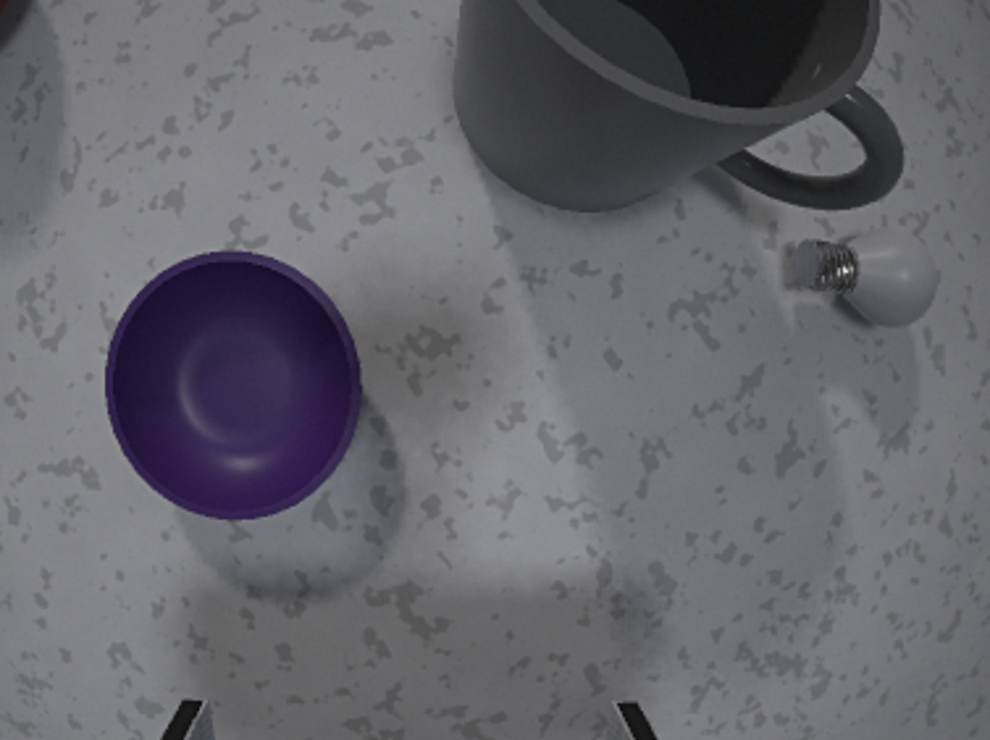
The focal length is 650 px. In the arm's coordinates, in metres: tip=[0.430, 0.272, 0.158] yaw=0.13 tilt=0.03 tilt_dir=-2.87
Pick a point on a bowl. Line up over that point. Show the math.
Bowl: at (232, 384)
Where the gripper would land: (416, 601)
Error right in the picture ≈ -0.060 m
Error up in the picture ≈ 0.075 m
Picture right, in the arm's axes = (cos(yaw), sin(yaw)) = (cos(0.13), sin(0.13)) = (0.992, 0.130)
Picture up, in the arm's axes = (-sin(yaw), cos(yaw)) = (-0.130, 0.992)
Move = error right × picture right + error up × picture up = -0.060 × (0.992, 0.130) + 0.075 × (-0.130, 0.992) = (-0.069, 0.067) m
Goal = tip + move = (0.430, 0.272) + (-0.069, 0.067) = (0.361, 0.339) m
Distance to move = √((-0.069)² + 0.067²) = 0.096 m
Already lined up (within 0.02 m)? 0.096 ≥ 0.02, so no
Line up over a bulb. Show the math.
Bulb: at (873, 274)
Where the gripper would land: (416, 601)
Error right in the picture ≈ 0.147 m
Error up in the picture ≈ 0.119 m
Picture right, in the arm's axes = (cos(yaw), sin(yaw)) = (cos(0.13), sin(0.13)) = (0.992, 0.130)
Picture up, in the arm's axes = (-sin(yaw), cos(yaw)) = (-0.130, 0.992)
Move = error right × picture right + error up × picture up = 0.147 × (0.992, 0.130) + 0.119 × (-0.130, 0.992) = (0.130, 0.137) m
Goal = tip + move = (0.430, 0.272) + (0.130, 0.137) = (0.560, 0.409) m
Distance to move = √(0.130² + 0.137²) = 0.189 m
Already lined up (within 0.02 m)? 0.189 ≥ 0.02, so no
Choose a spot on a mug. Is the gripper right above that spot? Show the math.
Mug: at (670, 6)
Where the gripper would land: (416, 601)
Error right in the picture ≈ 0.079 m
Error up in the picture ≈ 0.200 m
Picture right, in the arm's axes = (cos(yaw), sin(yaw)) = (cos(0.13), sin(0.13)) = (0.992, 0.130)
Picture up, in the arm's axes = (-sin(yaw), cos(yaw)) = (-0.130, 0.992)
Move = error right × picture right + error up × picture up = 0.079 × (0.992, 0.130) + 0.200 × (-0.130, 0.992) = (0.052, 0.209) m
Goal = tip + move = (0.430, 0.272) + (0.052, 0.209) = (0.482, 0.481) m
Distance to move = √(0.052² + 0.209²) = 0.215 m
Lined up (within 0.02 m)? 0.215 ≥ 0.02, so no
